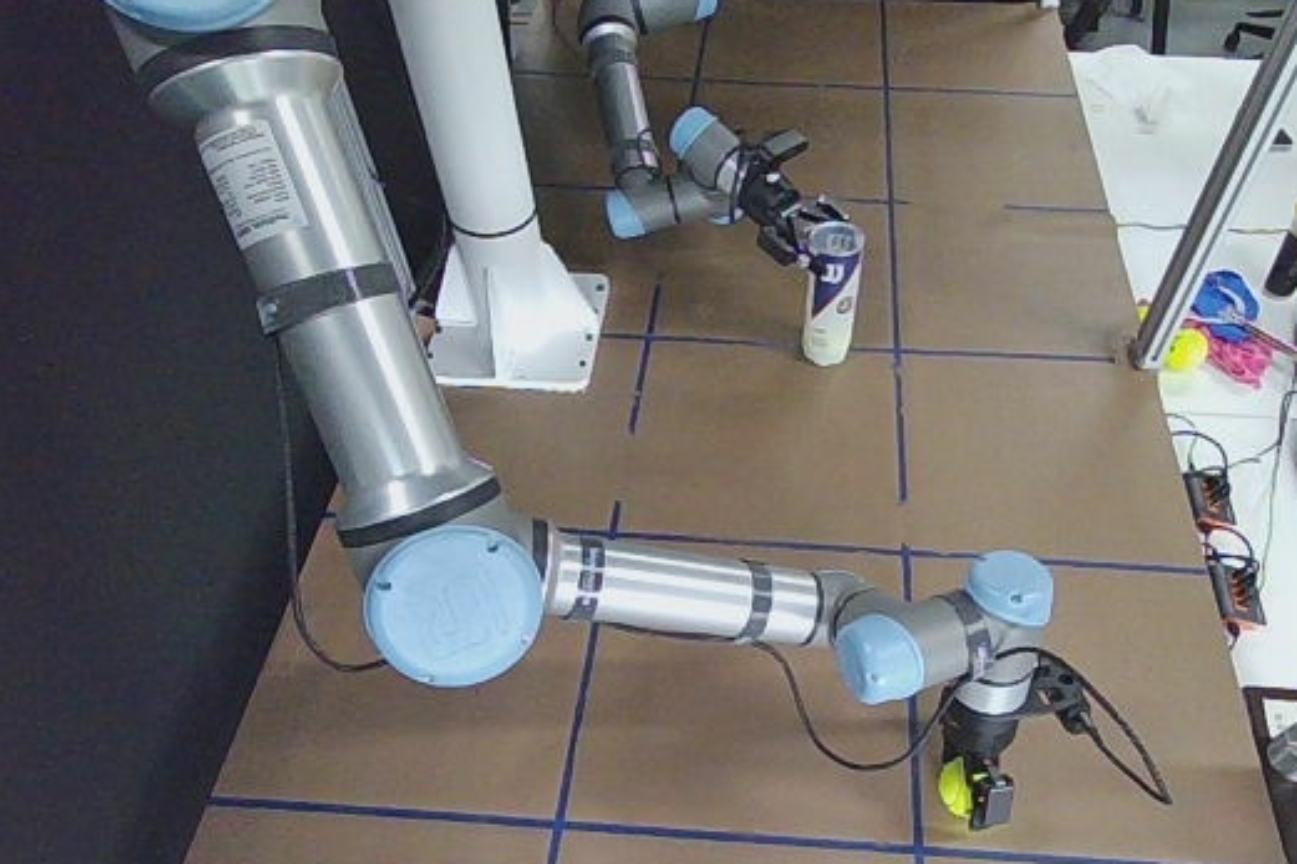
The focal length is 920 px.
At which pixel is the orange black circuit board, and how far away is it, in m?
(1208, 489), 1.381 m
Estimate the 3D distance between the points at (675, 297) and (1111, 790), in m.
1.009
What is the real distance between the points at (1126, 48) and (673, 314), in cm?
149.0
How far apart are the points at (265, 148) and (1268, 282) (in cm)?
174.8
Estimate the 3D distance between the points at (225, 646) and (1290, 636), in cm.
145.3
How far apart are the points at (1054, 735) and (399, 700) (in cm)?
78.3
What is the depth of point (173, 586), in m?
1.085
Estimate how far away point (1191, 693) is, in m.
1.116
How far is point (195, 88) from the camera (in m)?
0.529
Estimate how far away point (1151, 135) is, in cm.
201.7
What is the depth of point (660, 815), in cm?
102.9
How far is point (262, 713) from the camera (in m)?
1.101
